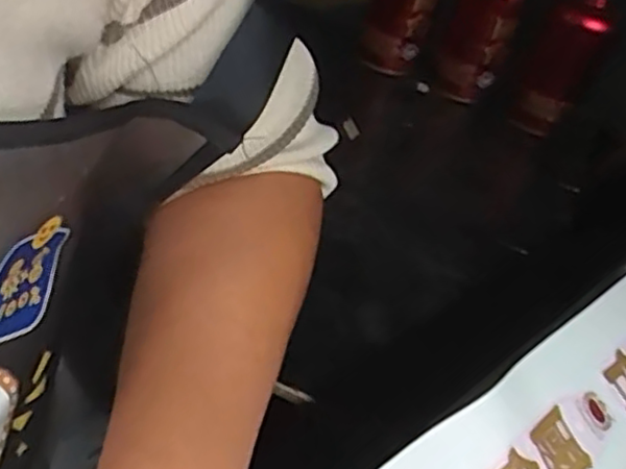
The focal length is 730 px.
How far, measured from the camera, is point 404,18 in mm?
920

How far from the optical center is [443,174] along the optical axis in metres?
0.967

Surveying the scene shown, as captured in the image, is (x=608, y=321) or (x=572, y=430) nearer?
(x=572, y=430)

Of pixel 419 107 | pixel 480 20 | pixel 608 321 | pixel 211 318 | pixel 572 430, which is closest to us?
pixel 211 318

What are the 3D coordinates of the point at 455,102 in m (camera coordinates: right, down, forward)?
(0.184, -0.171, 0.942)

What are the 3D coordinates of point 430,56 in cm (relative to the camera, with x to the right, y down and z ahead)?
(15.6, -23.7, 96.5)

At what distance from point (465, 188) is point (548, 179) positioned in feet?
0.362

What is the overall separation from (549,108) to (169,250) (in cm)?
72.1

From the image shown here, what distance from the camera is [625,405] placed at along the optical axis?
0.375 metres

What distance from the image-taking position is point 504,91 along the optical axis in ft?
3.097

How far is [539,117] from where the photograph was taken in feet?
3.028

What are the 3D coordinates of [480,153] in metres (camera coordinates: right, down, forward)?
(0.214, -0.104, 0.937)

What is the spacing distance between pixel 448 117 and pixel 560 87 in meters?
0.143

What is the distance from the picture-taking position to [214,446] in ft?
0.741

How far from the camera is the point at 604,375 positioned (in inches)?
14.86

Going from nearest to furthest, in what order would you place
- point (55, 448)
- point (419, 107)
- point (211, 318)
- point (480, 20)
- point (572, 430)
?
point (211, 318), point (55, 448), point (572, 430), point (480, 20), point (419, 107)

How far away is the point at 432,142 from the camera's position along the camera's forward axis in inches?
38.09

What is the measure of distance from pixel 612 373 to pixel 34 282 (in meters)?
0.289

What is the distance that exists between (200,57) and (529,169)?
69.7 cm

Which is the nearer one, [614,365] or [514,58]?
[614,365]

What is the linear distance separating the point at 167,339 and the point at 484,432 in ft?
0.511

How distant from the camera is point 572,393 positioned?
36.0 centimetres

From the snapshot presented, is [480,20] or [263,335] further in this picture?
[480,20]
